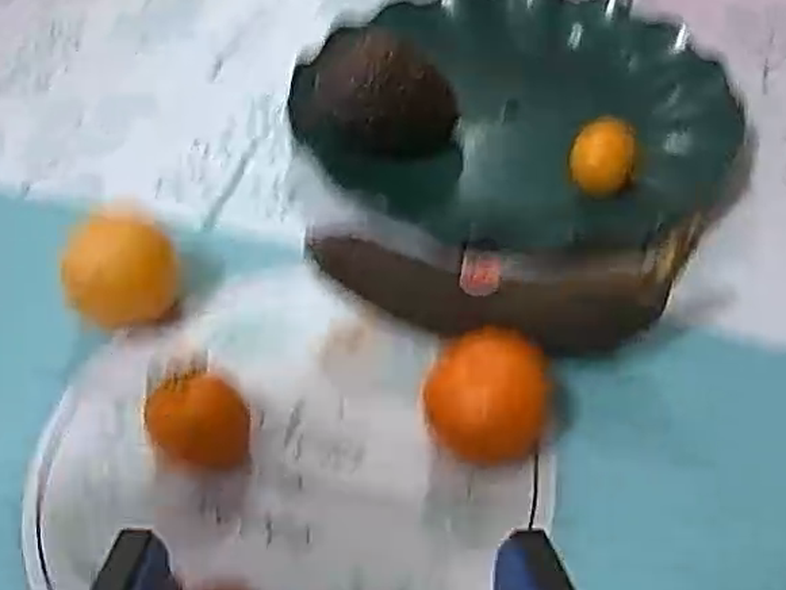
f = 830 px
(1) As seen in the frame, should the tangerine at <489, 387> be carried up or down to reach the dark green scalloped plate at <533, 64>?
Solution: Up
(2) Move the dark green scalloped plate at <533, 64>, not the camera: which way, horizontally, gets it centred in the image?
Solution: Left
(3) Compared with 2 cm, is the tangerine at <489, 387> wider? Reply YES or NO.
Solution: YES
(4) relative to the camera, is the dark green scalloped plate at <533, 64> farther or closer than the tangerine at <489, 387>?
Solution: Farther
